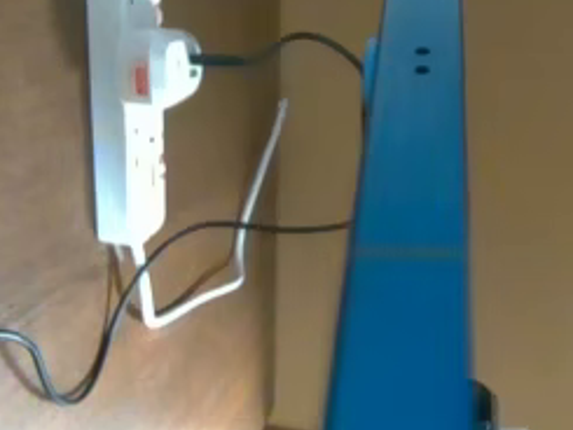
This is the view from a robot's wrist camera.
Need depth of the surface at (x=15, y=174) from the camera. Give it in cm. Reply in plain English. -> Along the camera's viewing axis, the surface at (x=15, y=174) is 46.5 centimetres out.
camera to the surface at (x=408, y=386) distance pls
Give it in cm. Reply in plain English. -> The surface at (x=408, y=386) lies at roughly 7.8 centimetres from the camera.
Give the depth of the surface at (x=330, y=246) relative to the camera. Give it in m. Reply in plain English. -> Measured from the camera, the surface at (x=330, y=246) is 0.957 metres away.
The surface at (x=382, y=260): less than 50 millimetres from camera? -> no
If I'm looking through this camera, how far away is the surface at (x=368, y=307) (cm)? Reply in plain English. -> The distance from the camera to the surface at (x=368, y=307) is 8.6 centimetres.
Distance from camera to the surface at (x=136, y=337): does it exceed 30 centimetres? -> yes
